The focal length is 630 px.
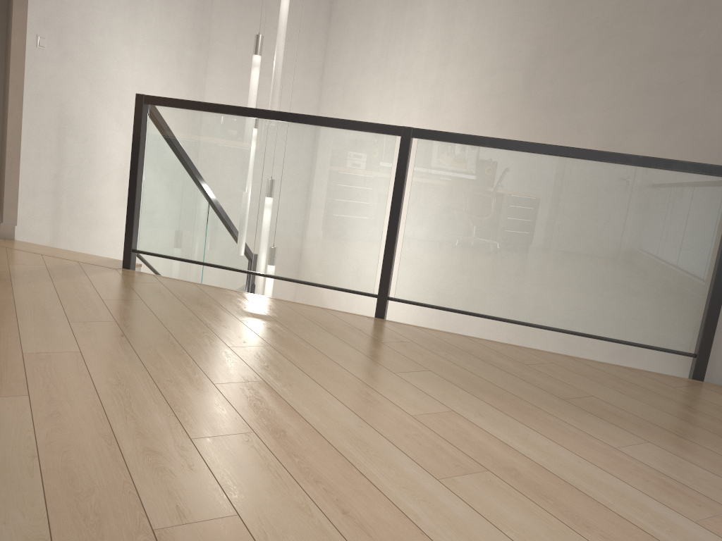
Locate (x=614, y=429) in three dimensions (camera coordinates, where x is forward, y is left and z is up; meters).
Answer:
(2.16, -0.88, -0.55)

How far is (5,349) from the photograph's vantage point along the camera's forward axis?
2.11 m

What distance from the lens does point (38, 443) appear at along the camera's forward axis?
1.52 metres

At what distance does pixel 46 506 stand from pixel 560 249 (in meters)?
2.48

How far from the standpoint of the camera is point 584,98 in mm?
3703

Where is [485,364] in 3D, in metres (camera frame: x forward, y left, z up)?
(2.73, -0.54, -0.41)

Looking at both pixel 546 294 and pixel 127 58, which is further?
pixel 127 58

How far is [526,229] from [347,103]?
11.4ft

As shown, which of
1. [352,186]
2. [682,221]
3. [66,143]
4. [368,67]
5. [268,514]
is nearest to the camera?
[268,514]

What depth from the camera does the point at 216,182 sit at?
347 centimetres

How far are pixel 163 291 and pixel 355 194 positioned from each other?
111 cm

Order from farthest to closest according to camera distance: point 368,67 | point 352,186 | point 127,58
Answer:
point 368,67 → point 127,58 → point 352,186

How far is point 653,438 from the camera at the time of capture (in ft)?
6.99

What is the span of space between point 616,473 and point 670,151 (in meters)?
2.05

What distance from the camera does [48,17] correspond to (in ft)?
13.1

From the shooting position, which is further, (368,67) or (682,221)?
(368,67)

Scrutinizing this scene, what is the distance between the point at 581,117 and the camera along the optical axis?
3715mm

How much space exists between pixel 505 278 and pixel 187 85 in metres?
3.85

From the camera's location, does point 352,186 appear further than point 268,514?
Yes

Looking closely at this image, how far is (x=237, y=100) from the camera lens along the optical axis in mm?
6193

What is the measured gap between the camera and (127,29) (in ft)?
15.6

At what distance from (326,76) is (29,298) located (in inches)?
176

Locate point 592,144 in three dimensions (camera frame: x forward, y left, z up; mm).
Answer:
(3639, -1348, 732)
